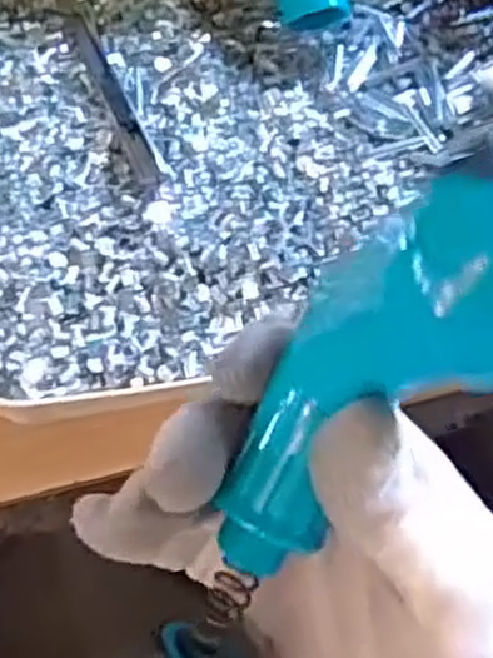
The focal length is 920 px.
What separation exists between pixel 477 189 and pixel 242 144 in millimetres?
244

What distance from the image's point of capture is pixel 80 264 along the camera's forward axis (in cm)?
35.3

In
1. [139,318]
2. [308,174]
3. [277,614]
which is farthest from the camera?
[308,174]

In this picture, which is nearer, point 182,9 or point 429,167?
point 429,167

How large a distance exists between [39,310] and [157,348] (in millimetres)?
47

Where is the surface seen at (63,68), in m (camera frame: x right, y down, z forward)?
(-0.083, -0.119, 0.406)

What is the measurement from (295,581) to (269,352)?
0.069 metres

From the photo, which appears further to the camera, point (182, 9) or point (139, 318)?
point (182, 9)

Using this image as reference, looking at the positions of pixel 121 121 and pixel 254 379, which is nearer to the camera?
pixel 254 379

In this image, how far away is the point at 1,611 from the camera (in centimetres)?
83.4

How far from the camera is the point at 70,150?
0.378 m

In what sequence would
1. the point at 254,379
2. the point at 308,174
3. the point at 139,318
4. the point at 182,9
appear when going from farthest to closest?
the point at 182,9, the point at 308,174, the point at 139,318, the point at 254,379

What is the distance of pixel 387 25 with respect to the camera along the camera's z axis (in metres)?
0.443

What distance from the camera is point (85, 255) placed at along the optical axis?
354 millimetres

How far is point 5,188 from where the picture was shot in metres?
0.366

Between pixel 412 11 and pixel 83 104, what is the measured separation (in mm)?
174

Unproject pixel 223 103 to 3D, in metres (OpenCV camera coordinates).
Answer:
(-0.010, -0.101, 0.402)

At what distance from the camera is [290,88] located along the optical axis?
1.360 feet

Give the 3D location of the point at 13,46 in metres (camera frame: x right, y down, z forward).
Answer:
(-0.108, -0.130, 0.411)

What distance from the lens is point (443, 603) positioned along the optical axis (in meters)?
0.227

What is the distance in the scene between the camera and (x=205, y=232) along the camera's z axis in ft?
1.186

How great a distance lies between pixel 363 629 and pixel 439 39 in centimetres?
29.3

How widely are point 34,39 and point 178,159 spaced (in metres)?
0.102
